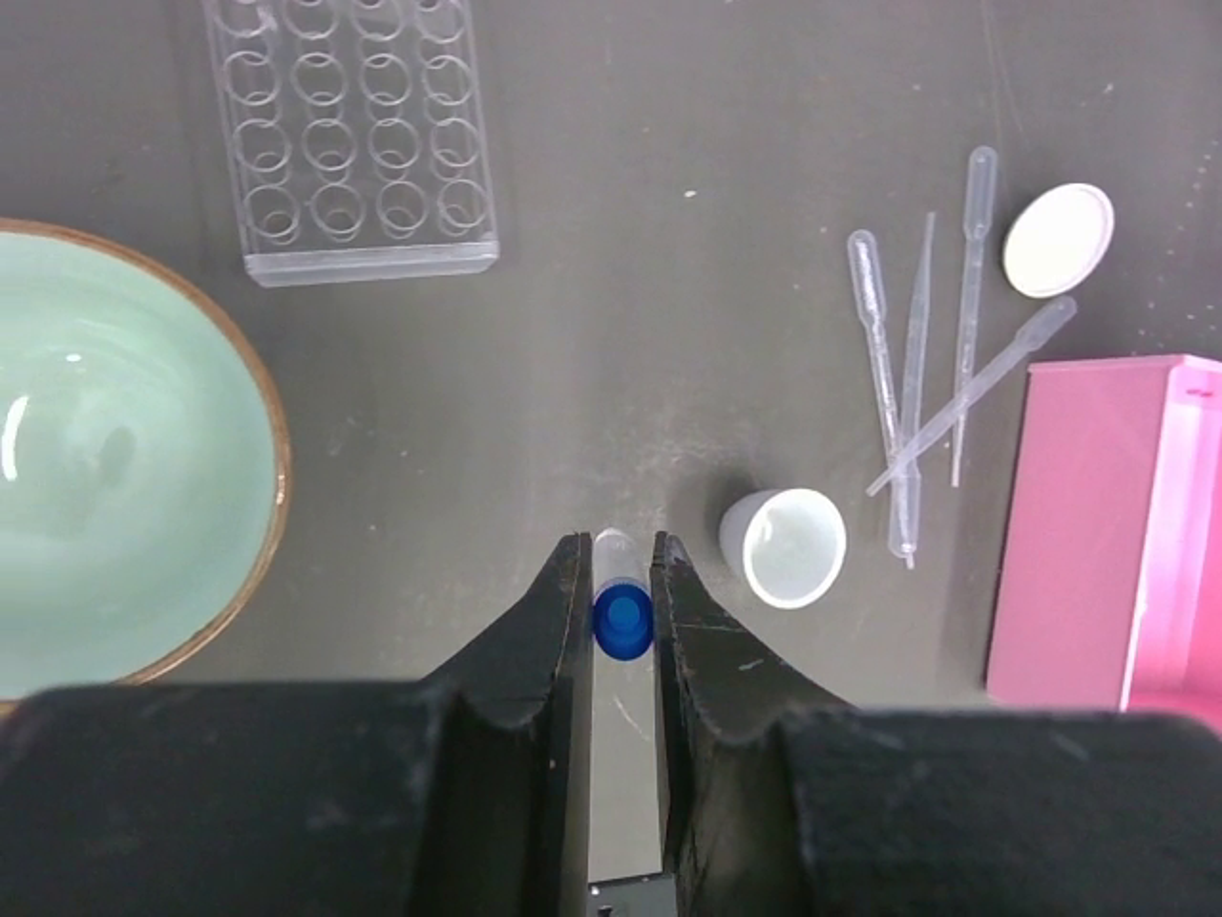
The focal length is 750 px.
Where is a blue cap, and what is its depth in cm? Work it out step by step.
Location: (621, 606)
Endpoints: (623, 583), (623, 660)
Size in the image = 660 − 583 = 77 px
Physical size ≈ 1.4 cm
Distance = focal length × physical size ÷ size in the image = 750 × 1.4 ÷ 77 = 13.6 cm
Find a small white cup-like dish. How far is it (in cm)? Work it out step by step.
Location: (783, 535)
Endpoints: (747, 580), (828, 499)
Size in the image = √((828 − 747)² + (580 − 499)²) = 115 px
Physical size ≈ 4.4 cm
Distance = focal length × physical size ÷ size in the image = 750 × 4.4 ÷ 115 = 28.7 cm
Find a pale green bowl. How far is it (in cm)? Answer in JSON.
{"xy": [142, 419], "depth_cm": 22.2}
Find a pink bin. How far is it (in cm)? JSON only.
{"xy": [1110, 602], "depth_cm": 31.1}
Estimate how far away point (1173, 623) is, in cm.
40.8
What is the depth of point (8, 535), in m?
0.209
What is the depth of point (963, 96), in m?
0.337
